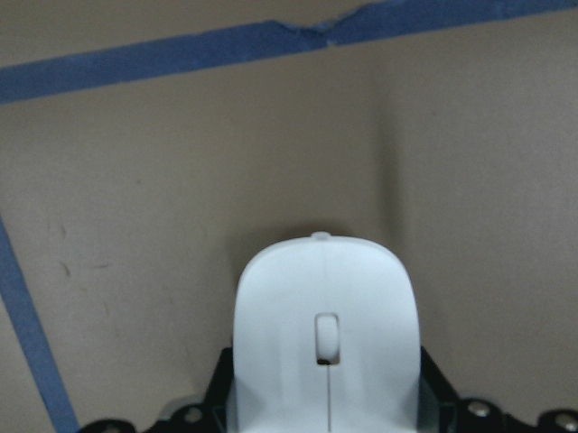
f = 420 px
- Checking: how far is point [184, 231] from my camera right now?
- 13.7 centimeters from the camera.
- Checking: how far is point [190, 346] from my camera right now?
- 15.0 centimeters from the camera.
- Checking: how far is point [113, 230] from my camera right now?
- 13.7 centimeters from the camera.
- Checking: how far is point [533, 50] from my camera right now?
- 12.3 centimeters from the camera.
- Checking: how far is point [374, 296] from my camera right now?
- 12.6 centimeters from the camera.
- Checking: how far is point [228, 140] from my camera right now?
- 12.9 centimeters from the camera.
